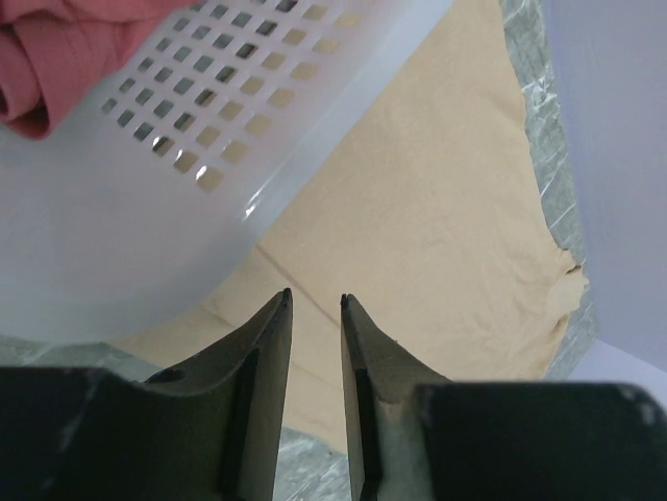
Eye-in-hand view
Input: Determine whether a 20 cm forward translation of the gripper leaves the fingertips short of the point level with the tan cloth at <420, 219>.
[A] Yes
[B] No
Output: B
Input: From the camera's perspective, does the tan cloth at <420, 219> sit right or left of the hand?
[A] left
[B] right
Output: B
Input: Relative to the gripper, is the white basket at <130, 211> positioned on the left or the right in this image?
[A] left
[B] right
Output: A
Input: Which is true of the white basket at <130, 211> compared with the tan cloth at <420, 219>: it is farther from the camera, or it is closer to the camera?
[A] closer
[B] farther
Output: A
